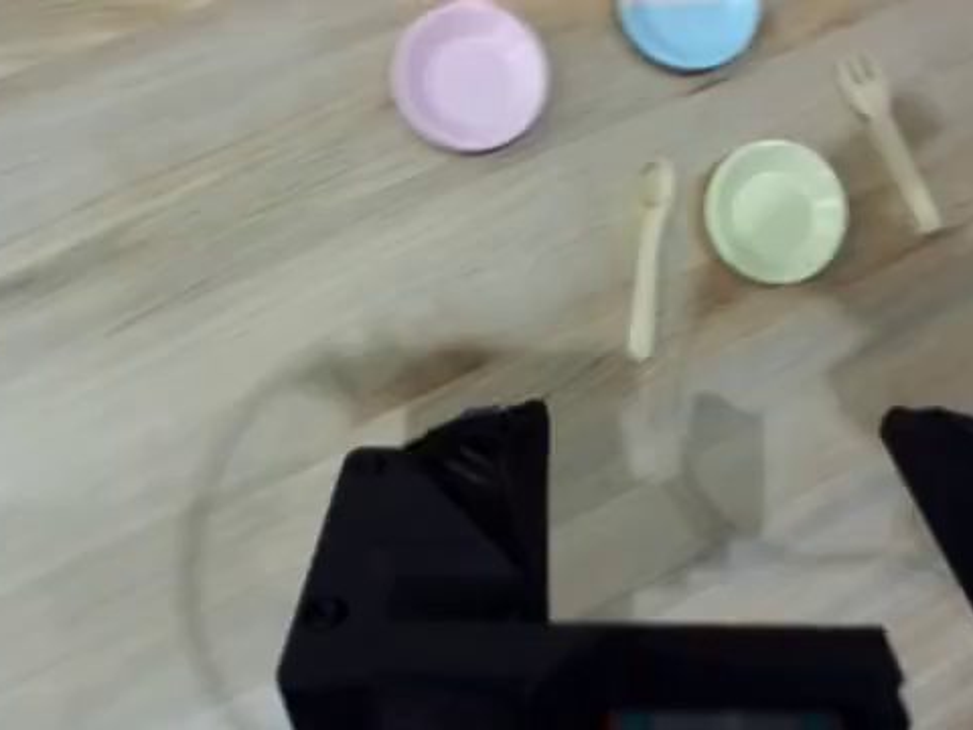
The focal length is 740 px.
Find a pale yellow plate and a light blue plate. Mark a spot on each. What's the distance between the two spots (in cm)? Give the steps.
Pale yellow plate: at (775, 193), depth ≈ 40.9 cm
Light blue plate: at (690, 33), depth ≈ 41.1 cm
Offset across the image ≈ 10.1 cm
Depth offset = 41.1 − 40.9 = 0.2 cm
Total distance = √(offset across the image² + depth offset²) = √(10.1² + 0.2²) = 10.1 cm
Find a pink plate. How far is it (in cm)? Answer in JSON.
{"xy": [469, 69], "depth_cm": 39.1}
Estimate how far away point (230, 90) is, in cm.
37.9
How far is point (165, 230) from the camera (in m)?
0.368
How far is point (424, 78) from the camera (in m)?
0.387
